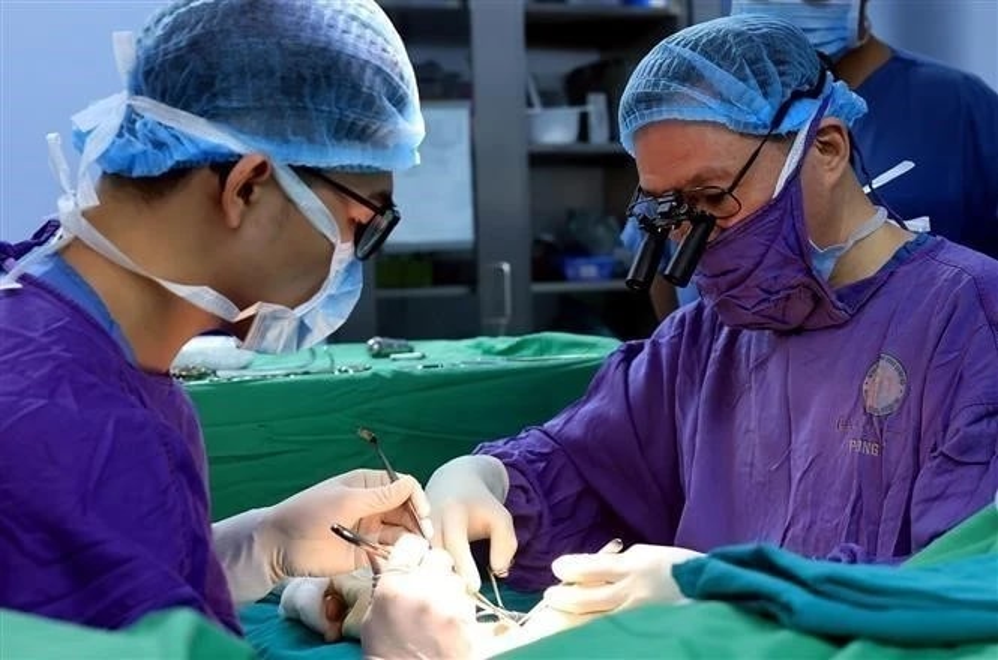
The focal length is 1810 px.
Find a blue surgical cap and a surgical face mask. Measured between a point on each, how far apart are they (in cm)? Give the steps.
Blue surgical cap: at (731, 78), depth ≈ 177.5 cm
Surgical face mask: at (772, 263), depth ≈ 179.9 cm
Gap across the image ≈ 18.5 cm
Depth gap = 179.9 - 177.5 = 2.4 cm
Distance = √(gap across the image² + depth gap²) = √(18.5² + 2.4²) = 18.7 cm
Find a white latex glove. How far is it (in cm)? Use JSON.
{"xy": [311, 534], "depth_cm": 175.3}
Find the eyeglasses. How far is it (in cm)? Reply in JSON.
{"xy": [694, 197], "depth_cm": 180.5}
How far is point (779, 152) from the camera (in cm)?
179.9
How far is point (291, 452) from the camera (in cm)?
223.2
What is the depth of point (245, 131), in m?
1.50
